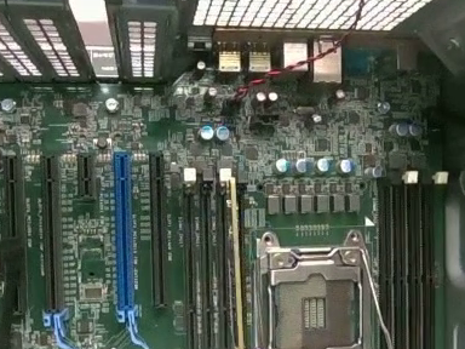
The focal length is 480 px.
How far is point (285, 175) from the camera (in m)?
0.298
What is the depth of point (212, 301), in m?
0.292
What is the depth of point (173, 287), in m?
0.290
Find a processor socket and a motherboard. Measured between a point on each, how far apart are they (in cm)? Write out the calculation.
Processor socket: pixel (311, 291), depth ≈ 29.9 cm
Motherboard: pixel (84, 242), depth ≈ 28.2 cm
Offset across the image ≈ 14.2 cm
Depth offset = 29.9 - 28.2 = 1.7 cm
Total distance = sqrt(offset across the image^2 + depth offset^2) = sqrt(14.2^2 + 1.7^2) = 14.3 cm
